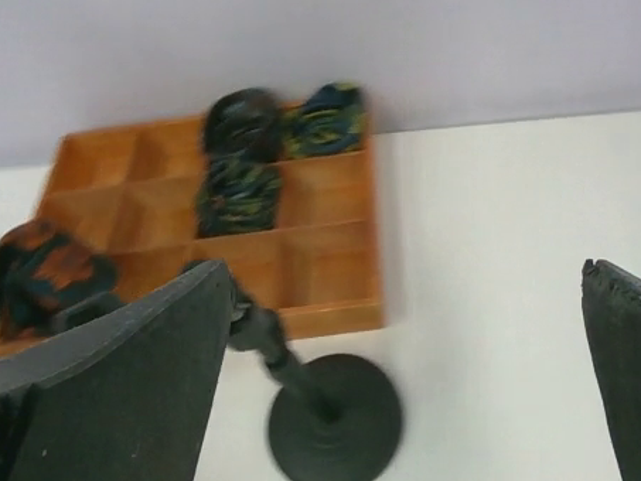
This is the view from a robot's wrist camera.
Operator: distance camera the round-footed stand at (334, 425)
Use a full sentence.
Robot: The distance between the lens and the round-footed stand at (334, 425) is 19.6 inches.
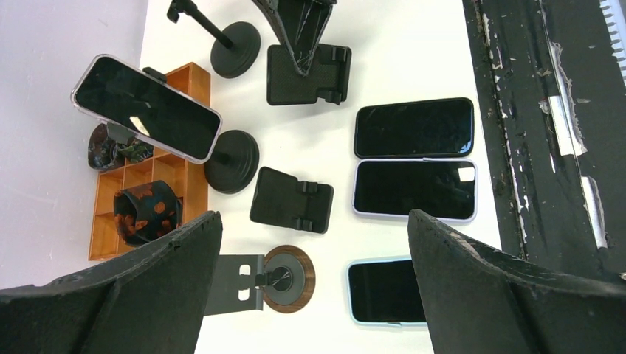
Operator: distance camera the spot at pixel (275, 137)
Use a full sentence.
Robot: The distance between the lens and the spot at pixel (275, 137) is 20.6 inches.
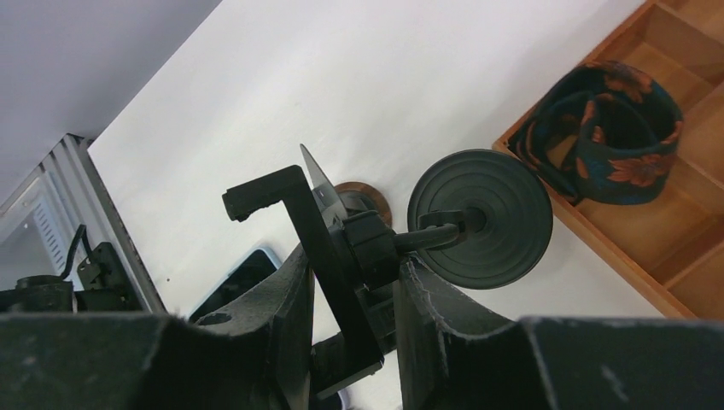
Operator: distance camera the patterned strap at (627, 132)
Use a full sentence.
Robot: The distance between the lens and the patterned strap at (627, 132) is 10.2 inches.
